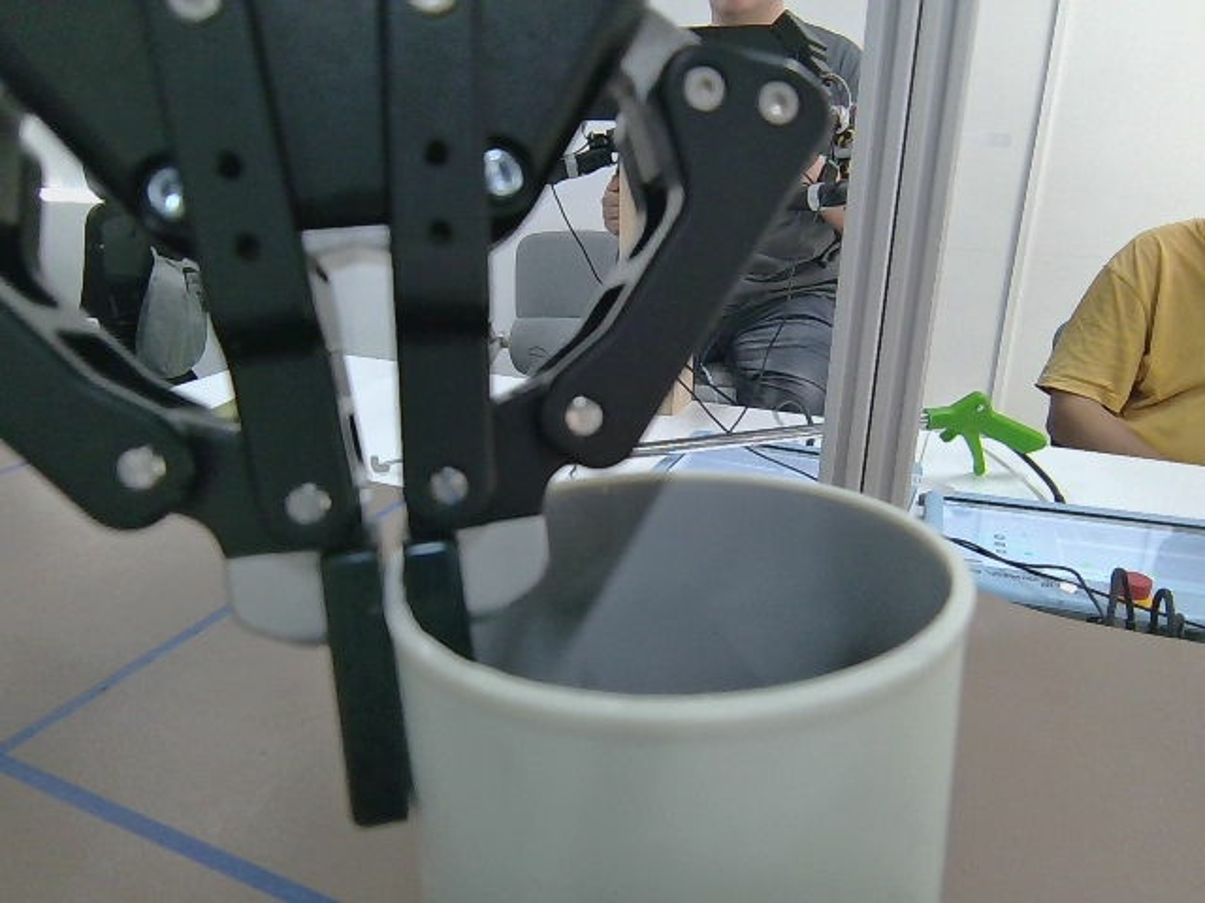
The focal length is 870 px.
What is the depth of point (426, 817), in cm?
11.3
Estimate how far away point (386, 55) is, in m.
0.098
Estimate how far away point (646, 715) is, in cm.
9.0
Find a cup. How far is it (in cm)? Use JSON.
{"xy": [708, 715], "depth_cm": 9.0}
